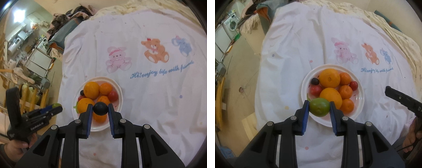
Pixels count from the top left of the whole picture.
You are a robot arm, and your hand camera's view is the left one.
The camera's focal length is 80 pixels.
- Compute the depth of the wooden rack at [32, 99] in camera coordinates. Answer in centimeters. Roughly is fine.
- Looks like 115 centimeters.
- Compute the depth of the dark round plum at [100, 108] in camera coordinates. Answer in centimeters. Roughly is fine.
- It's 12 centimeters away.
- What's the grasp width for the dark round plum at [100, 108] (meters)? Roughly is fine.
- Just about 0.02 meters.
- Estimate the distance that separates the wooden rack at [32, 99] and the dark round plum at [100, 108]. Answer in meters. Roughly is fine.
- It's about 1.72 meters.
